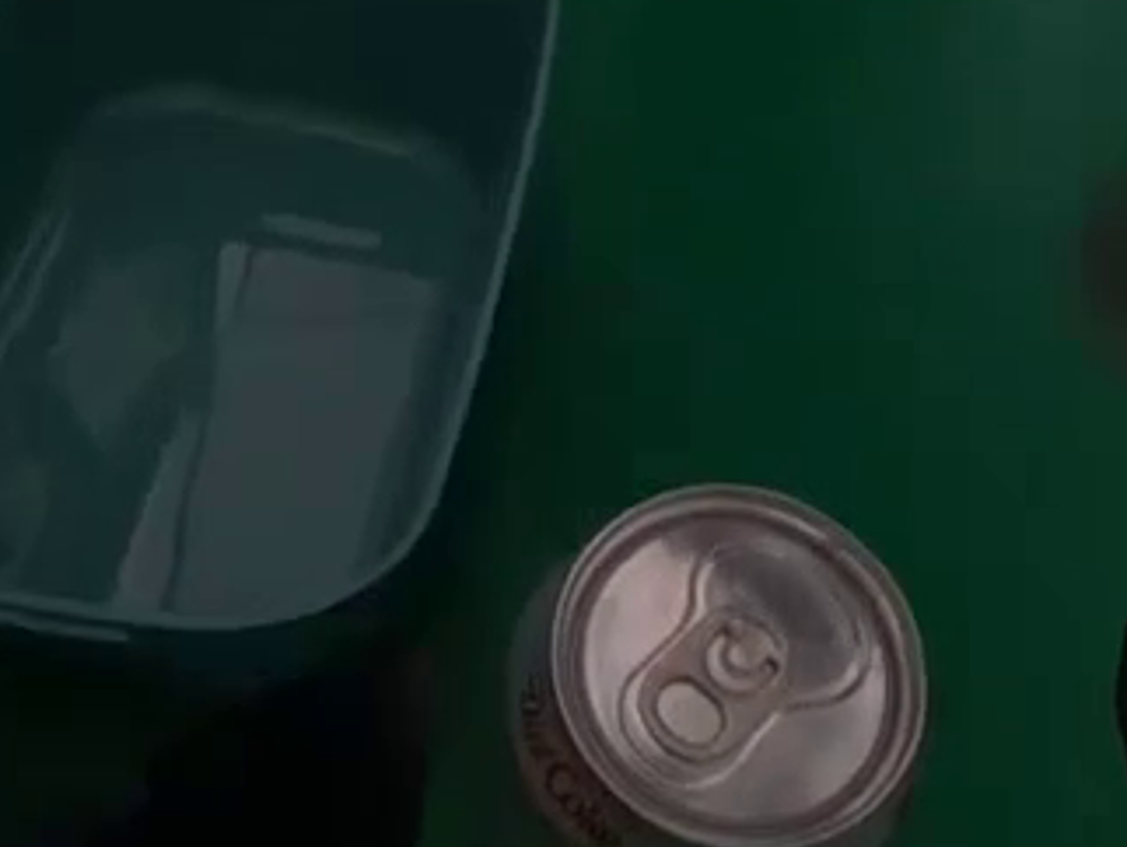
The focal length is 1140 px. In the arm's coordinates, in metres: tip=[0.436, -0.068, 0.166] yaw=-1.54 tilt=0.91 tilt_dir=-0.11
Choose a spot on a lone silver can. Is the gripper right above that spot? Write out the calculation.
Lone silver can: at (712, 712)
Spot straight below the gripper: (649, 799)
Gap right in the picture ≈ 0.009 m
Gap up in the picture ≈ 0.013 m
Picture right, in the arm's axes = (cos(yaw), sin(yaw)) = (cos(-1.54), sin(-1.54)) = (0.031, -1.000)
Picture up, in the arm's axes = (-sin(yaw), cos(yaw)) = (1.000, 0.031)
Move = gap right × picture right + gap up × picture up = 0.009 × (0.031, -1.000) + 0.013 × (1.000, 0.031) = (0.013, -0.009) m
Goal = tip + move = (0.436, -0.068) + (0.013, -0.009) = (0.449, -0.077) m
Length of the move = √(0.013² + (-0.009)²) = 0.016 m
Lined up (within 0.02 m)? 0.016 < 0.02, so yes
